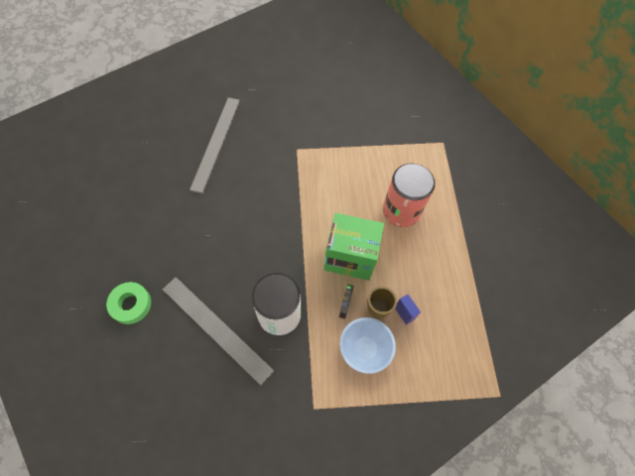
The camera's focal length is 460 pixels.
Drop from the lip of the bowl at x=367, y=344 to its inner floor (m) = 0.025 meters
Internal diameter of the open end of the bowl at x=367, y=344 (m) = 0.082 meters
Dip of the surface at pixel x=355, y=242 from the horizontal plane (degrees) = 0 deg
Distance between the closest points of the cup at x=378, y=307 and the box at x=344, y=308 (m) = 0.027 meters
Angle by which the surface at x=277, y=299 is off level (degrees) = 0 deg
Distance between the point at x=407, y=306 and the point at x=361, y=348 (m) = 0.104 meters
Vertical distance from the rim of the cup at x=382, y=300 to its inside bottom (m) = 0.046 meters
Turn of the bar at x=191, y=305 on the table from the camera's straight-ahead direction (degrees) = 52 deg
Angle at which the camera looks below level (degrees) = 65 deg
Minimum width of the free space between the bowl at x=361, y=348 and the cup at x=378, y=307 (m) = 0.005 meters
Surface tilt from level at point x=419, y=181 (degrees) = 0 deg
